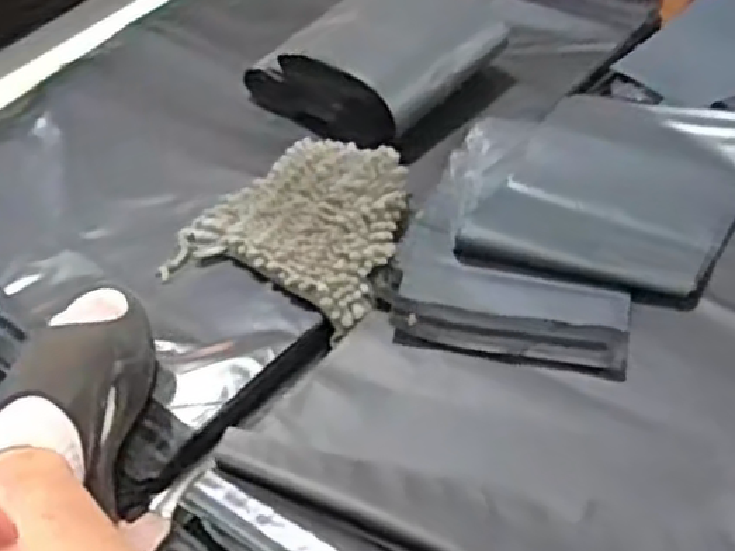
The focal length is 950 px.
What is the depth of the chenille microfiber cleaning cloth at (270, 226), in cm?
96.2
